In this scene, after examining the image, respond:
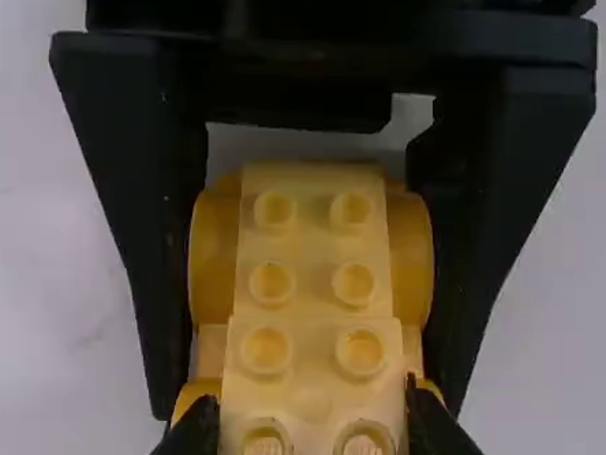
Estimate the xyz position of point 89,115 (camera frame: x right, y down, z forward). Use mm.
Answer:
(-38, -20, 95)

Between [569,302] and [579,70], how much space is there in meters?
0.08

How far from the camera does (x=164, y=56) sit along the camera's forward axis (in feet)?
0.31

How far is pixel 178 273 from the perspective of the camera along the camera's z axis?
0.11 metres

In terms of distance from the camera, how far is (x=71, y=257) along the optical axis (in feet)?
0.50

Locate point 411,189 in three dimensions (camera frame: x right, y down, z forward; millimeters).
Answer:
(31, -11, 151)

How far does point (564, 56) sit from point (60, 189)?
0.457 ft

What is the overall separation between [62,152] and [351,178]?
10.1 centimetres

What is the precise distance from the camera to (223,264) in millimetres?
110

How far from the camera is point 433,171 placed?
0.445 ft

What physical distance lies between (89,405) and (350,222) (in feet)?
0.27

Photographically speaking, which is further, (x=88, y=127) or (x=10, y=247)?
(x=10, y=247)

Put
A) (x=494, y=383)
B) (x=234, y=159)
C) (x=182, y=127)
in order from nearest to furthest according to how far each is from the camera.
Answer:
(x=182, y=127), (x=494, y=383), (x=234, y=159)

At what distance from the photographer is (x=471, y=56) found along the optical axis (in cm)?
9.5

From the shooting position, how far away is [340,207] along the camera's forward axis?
10.9 centimetres

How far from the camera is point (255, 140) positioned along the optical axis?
17.2cm

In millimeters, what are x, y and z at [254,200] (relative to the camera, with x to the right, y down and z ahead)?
(-10, -6, 112)

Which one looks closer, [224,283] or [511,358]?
[224,283]

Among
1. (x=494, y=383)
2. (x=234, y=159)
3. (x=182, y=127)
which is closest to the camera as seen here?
(x=182, y=127)

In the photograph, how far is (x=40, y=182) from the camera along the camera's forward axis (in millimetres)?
163

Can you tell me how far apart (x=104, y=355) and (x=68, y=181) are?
0.186ft

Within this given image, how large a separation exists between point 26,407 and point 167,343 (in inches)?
2.05

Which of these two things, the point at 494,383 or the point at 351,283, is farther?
the point at 494,383
